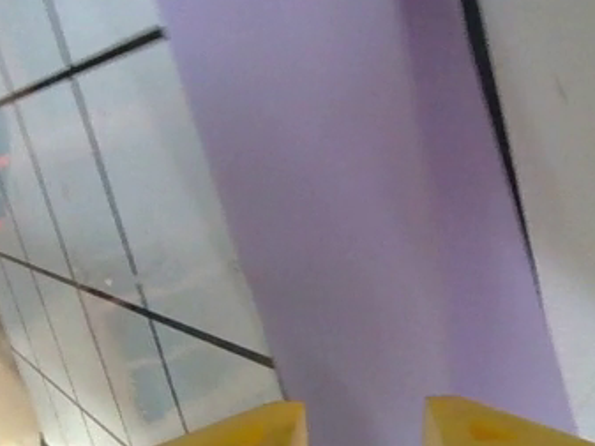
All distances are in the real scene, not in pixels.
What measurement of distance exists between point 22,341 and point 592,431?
55.2 centimetres

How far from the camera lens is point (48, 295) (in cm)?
44.4

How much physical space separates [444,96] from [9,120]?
1.030 ft

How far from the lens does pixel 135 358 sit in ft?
1.086

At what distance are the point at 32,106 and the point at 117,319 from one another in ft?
0.349

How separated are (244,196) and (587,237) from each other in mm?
104

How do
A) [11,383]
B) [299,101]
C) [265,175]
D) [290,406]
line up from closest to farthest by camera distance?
[290,406] < [299,101] < [265,175] < [11,383]

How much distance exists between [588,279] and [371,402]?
7.9 centimetres

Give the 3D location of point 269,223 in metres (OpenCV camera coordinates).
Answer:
(-0.007, 0.000, 0.182)

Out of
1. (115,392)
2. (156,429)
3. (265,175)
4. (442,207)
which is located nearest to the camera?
(442,207)

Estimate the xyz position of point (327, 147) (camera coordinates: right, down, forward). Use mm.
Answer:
(7, -16, 149)

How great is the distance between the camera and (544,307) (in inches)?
4.52

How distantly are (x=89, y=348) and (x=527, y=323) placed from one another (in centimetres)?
32.7

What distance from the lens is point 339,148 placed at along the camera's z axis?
0.146m

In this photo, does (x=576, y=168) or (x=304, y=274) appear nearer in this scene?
(x=576, y=168)

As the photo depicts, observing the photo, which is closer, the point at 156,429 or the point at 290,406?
the point at 290,406

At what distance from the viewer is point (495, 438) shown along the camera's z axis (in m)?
0.077

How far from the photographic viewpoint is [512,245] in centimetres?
11.6

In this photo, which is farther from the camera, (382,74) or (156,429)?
(156,429)

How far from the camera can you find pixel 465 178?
120mm

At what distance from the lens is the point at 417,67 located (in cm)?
11.9

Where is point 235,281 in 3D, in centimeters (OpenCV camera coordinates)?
(-1.8, 1.7, 21.1)

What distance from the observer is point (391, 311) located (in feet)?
0.498
